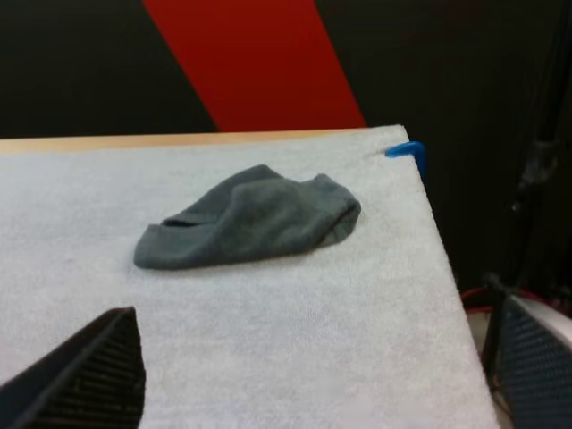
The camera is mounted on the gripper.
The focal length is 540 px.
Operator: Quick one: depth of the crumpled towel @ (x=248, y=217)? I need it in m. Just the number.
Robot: 0.576
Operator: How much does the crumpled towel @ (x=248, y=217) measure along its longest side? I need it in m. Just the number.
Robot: 0.232
